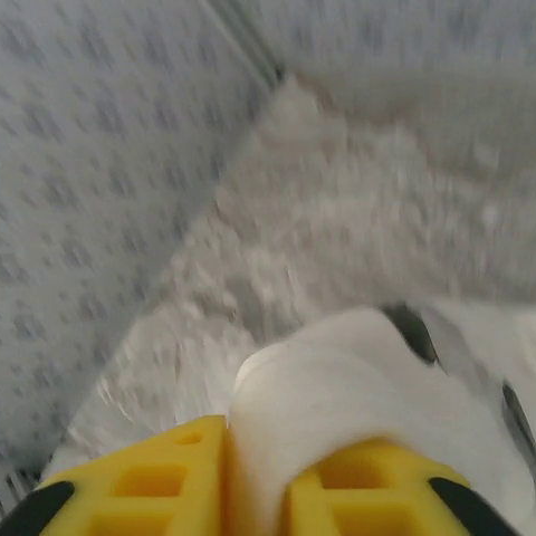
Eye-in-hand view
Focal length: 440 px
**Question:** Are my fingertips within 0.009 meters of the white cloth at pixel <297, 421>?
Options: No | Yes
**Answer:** No

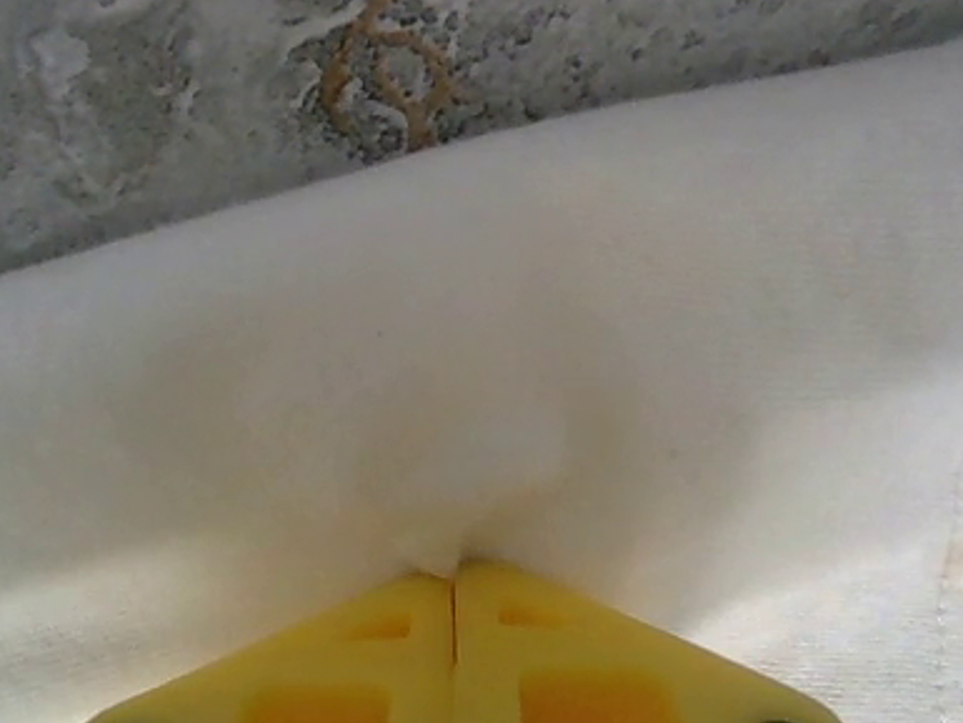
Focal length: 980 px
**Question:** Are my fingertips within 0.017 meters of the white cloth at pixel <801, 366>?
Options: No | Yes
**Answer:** No

